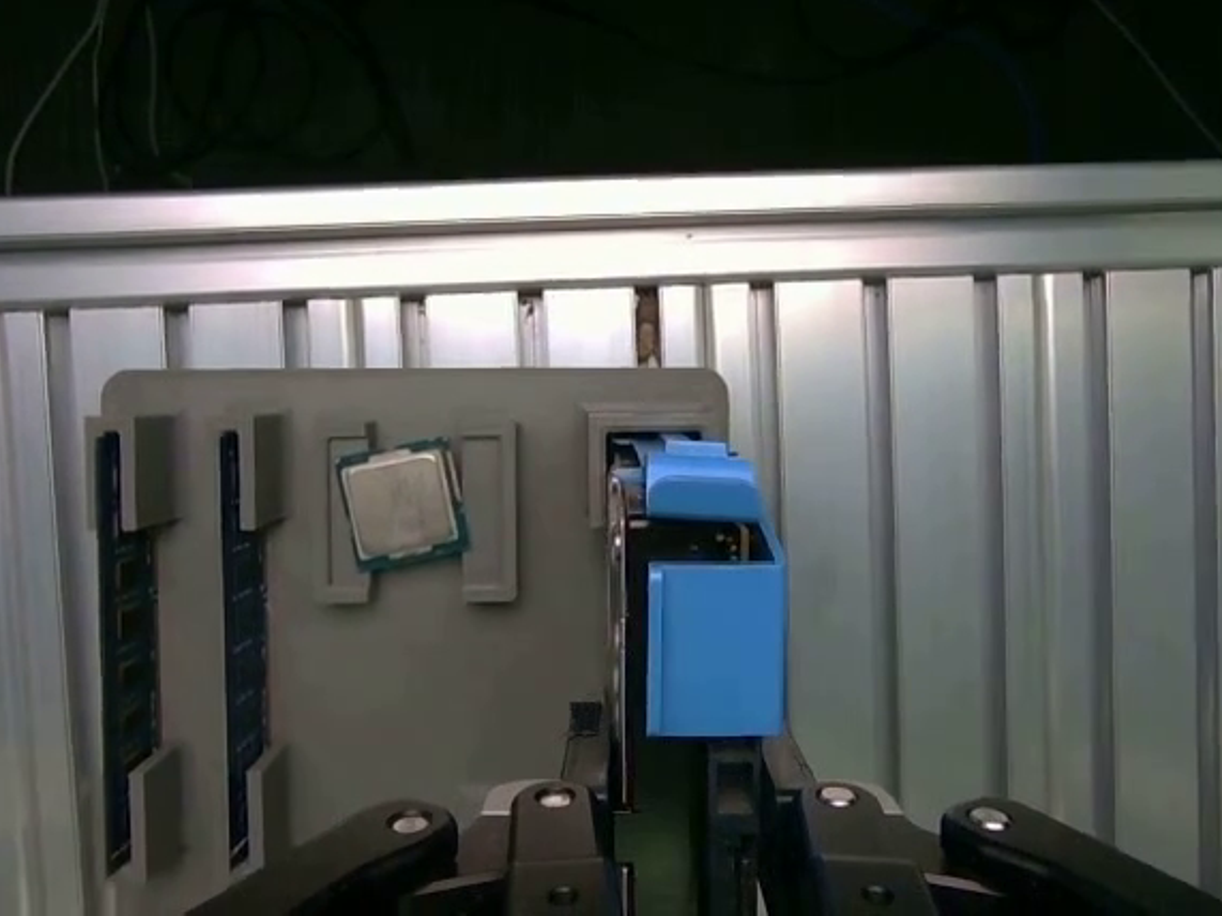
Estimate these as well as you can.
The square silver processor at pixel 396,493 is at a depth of 27.0 cm.
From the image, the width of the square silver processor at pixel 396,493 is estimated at 3.3 cm.
